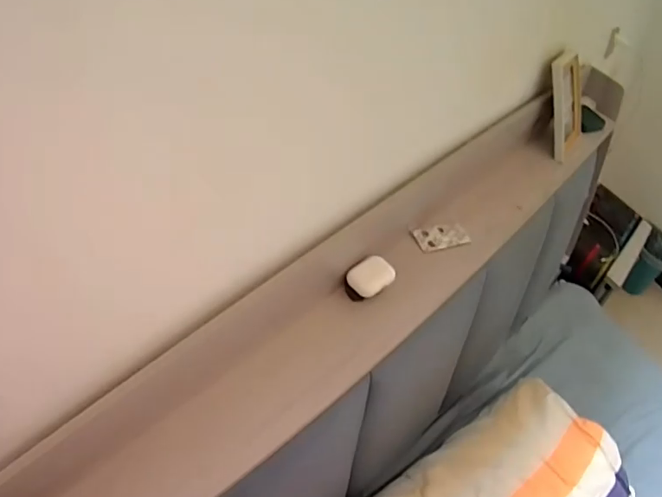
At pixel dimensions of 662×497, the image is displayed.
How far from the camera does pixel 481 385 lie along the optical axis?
1.108 m

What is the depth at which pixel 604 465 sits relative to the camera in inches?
34.50

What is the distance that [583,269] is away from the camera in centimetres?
150.1

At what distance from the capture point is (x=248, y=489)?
0.549m

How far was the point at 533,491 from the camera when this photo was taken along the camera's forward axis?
2.717ft

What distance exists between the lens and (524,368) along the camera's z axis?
1187mm

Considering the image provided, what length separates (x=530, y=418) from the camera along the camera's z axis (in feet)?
3.077

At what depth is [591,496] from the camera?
2.735ft

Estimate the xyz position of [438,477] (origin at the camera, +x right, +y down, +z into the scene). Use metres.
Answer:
(0.208, 0.389, 0.878)

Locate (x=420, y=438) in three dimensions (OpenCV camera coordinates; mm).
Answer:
(190, 361, 1000)

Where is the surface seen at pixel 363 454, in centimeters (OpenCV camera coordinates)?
(5.9, 31.2, 78.4)

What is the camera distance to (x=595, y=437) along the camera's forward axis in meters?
0.911
